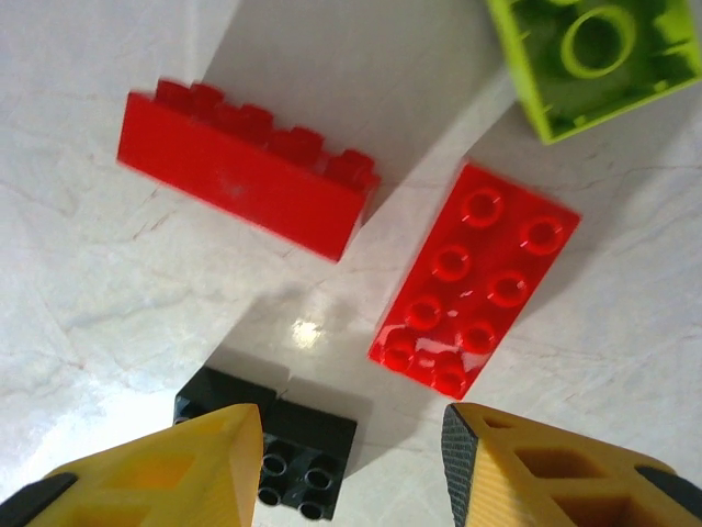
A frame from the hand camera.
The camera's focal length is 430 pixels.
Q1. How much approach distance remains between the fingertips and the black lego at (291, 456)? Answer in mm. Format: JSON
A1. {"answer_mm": 37}

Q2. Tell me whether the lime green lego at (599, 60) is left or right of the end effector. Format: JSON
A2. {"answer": "right"}

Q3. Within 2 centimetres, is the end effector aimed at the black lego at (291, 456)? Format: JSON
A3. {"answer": false}

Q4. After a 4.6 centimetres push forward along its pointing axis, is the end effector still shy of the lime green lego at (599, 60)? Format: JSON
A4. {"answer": false}

